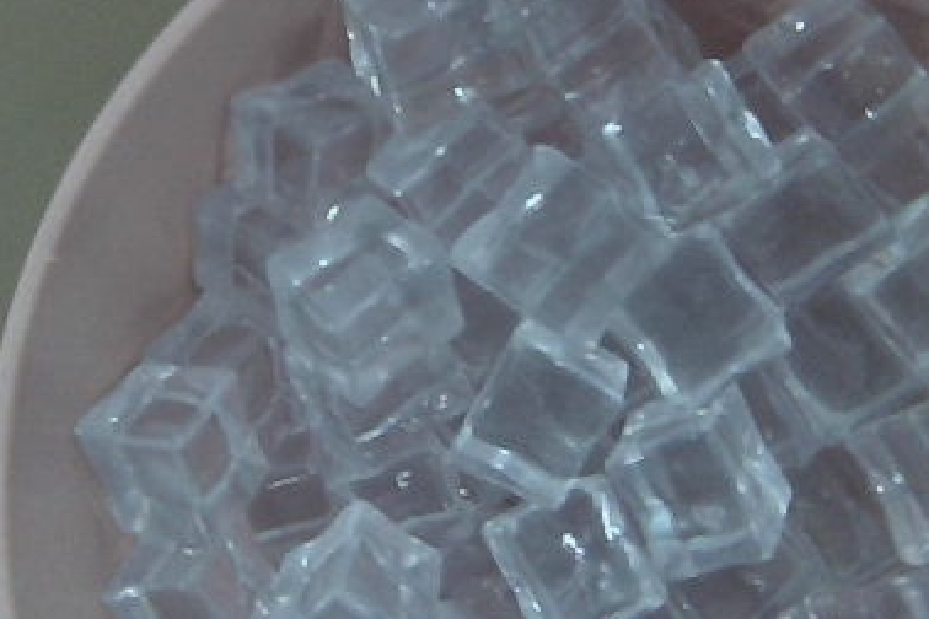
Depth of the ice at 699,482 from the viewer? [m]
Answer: 0.189 meters
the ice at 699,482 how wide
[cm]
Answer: 2.4 centimeters
